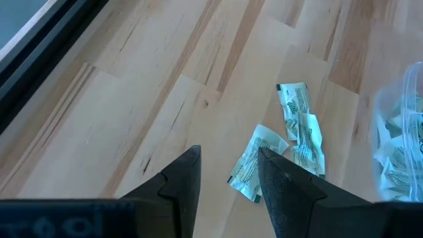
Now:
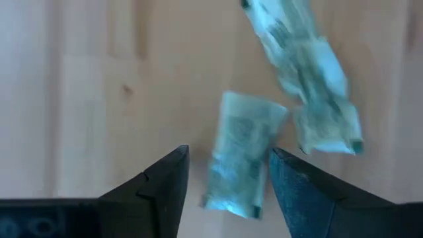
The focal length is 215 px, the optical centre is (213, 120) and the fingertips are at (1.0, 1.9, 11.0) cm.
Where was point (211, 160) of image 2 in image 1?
[240, 157]
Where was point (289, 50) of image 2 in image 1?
[296, 116]
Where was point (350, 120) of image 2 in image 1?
[320, 163]
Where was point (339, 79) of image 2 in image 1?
[318, 138]
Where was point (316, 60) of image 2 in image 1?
[308, 124]
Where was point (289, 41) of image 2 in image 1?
[296, 111]
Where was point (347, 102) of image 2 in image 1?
[320, 152]
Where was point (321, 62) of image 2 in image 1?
[311, 126]
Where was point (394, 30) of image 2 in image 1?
[348, 126]
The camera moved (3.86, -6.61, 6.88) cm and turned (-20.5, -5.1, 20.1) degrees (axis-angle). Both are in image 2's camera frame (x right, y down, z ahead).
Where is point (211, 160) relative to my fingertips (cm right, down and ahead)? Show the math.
In image 1: (240, 157)
Lens distortion: small
Corrected for the turn = (240, 157) rotated by (20.5, 5.1, -20.1) degrees = (258, 65)
Shift in y = 65 - 160 = -95 px
Pixels from centre = 65 - 120 = -55 px
Depth = (focal length * move down - pixels from centre * move ahead) / shift = (215 * (-6.61) - (-55) * 6.88) / (-95) = (-1421.15 - (-378.4)) / (-95) = -1042.75 / (-95) = 11.0 cm
Right of the camera = (x - centre x) * depth / focal length = (211 - 213) * 11.0 / 215 = -0.1 cm
Down from the camera = (y - centre y) * depth / focal length = (160 - 120) * 11.0 / 215 = 2.0 cm
From the fingertips = (right, down, depth) - fingertips = (-0.1, 2.0, 11.0) - (1.0, 1.9, 11.0) = (-1.1, 0.1, 0.0) cm
Would the fingertips close on that exact spot? yes
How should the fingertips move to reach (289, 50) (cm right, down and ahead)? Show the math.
In image 1: (296, 116)
Lens distortion: small
Corrected for the turn = (296, 116) rotated by (20.5, 5.1, -20.1) degrees = (306, -3)
Shift in y = -3 - 50 = -53 px
Pixels from centre = -3 - 120 = -123 px
Depth = (focal length * move down - pixels from centre * move ahead) / shift = (215 * (-6.61) - (-123) * 6.88) / (-53) = (-1421.15 - (-846.24)) / (-53) = -574.91 / (-53) = 10.8 cm
Right of the camera = (x - centre x) * depth / focal length = (289 - 213) * 10.8 / 215 = 3.8 cm
Down from the camera = (y - centre y) * depth / focal length = (50 - 120) * 10.8 / 215 = -3.5 cm
From the fingertips = (right, down, depth) - fingertips = (3.8, -3.5, 10.8) - (1.0, 1.9, 11.0) = (2.8, -5.4, -0.2) cm
Would the fingertips close on that exact spot? no
